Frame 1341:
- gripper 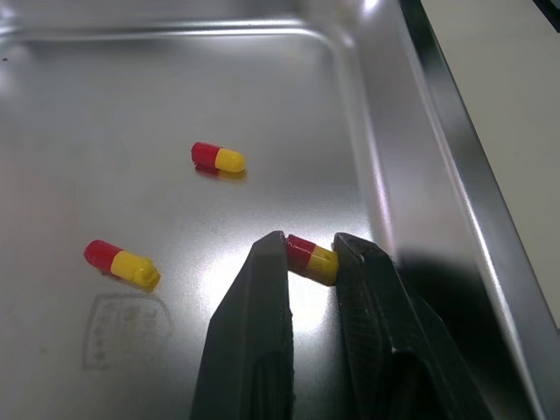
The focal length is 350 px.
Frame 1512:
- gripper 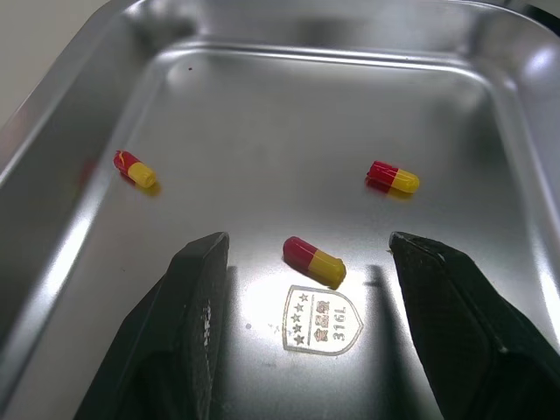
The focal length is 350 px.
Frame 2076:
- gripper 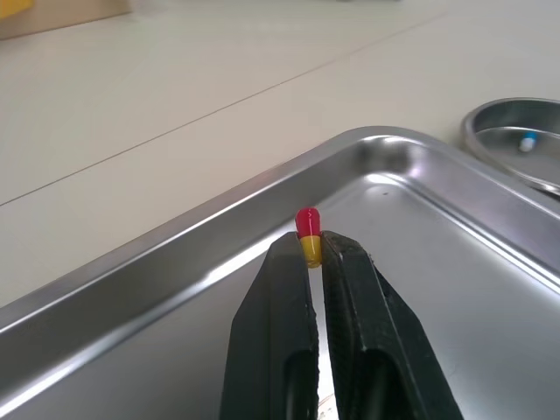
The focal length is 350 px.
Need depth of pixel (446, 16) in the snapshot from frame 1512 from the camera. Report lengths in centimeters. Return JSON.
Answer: {"result_cm": 15.1}
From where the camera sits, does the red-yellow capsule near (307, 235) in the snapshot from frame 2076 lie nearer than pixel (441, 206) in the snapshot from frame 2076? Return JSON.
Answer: {"result": true}
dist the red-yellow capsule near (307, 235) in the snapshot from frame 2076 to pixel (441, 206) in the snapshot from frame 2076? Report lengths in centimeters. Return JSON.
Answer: {"result_cm": 14.0}
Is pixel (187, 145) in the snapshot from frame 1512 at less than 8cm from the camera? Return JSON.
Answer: {"result": false}
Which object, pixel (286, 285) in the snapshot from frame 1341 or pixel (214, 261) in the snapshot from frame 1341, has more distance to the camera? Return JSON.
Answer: {"result": "pixel (214, 261) in the snapshot from frame 1341"}
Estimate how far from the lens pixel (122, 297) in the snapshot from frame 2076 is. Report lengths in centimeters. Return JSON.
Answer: {"result_cm": 16.0}
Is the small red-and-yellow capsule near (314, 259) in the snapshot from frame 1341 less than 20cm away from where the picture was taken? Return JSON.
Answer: {"result": true}
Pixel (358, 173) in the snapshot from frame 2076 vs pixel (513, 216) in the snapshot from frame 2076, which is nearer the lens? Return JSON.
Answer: {"result": "pixel (513, 216) in the snapshot from frame 2076"}
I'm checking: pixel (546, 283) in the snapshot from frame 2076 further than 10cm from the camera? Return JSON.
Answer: {"result": true}
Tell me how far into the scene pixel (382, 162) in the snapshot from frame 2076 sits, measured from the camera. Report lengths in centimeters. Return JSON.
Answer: {"result_cm": 22.0}
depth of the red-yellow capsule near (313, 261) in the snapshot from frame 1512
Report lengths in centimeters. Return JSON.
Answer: {"result_cm": 10.5}
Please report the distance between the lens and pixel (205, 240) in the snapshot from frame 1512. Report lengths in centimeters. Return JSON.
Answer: {"result_cm": 9.4}
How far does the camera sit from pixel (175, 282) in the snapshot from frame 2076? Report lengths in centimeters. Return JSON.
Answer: {"result_cm": 17.4}
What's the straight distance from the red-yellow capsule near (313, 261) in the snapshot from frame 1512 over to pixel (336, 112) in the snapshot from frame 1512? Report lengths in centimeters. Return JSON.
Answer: {"result_cm": 7.5}
